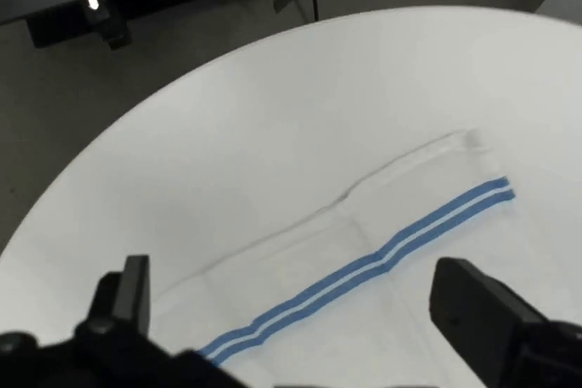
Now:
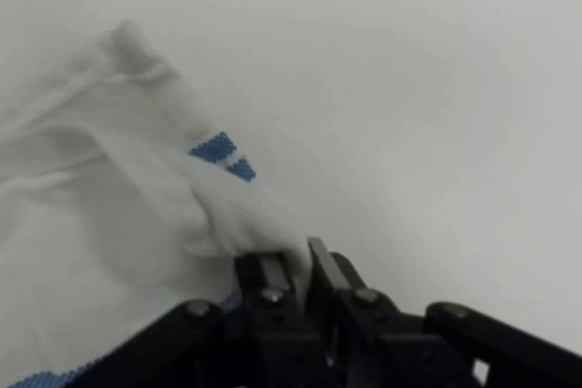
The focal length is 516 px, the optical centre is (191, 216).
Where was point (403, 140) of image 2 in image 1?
[514, 119]
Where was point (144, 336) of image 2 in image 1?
on the gripper
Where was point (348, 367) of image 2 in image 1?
on the gripper
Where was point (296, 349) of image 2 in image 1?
on the gripper
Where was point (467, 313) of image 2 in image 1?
on the gripper
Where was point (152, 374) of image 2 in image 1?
on the gripper
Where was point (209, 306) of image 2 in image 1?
on the gripper
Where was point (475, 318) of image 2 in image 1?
on the gripper
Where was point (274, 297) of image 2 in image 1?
on the gripper
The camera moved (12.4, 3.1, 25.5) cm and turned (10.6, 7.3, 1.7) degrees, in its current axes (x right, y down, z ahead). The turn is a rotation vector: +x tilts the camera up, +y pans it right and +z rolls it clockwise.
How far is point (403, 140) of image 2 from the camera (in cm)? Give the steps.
Match in image 1: (514, 119)
Lens distortion: small
Corrected for the turn = (514, 119) rotated by (-10.6, -7.3, -1.7) degrees = (423, 211)
Parallax in y = 211 − 140 = 71 px
Pixels from centre = 211 − 216 = -5 px
Depth = (focal length × move down − pixels from centre × move ahead) ÷ parallax = (516 × 3.1 − (-5) × 25.5) ÷ 71 = (1599.6 − (-127.5)) ÷ 71 = 1727.1 ÷ 71 = 24.3 cm
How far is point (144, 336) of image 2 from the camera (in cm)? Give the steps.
Match in image 1: it moves with the camera, so can't triangulate
Depth by eye ≈ 11.2 cm
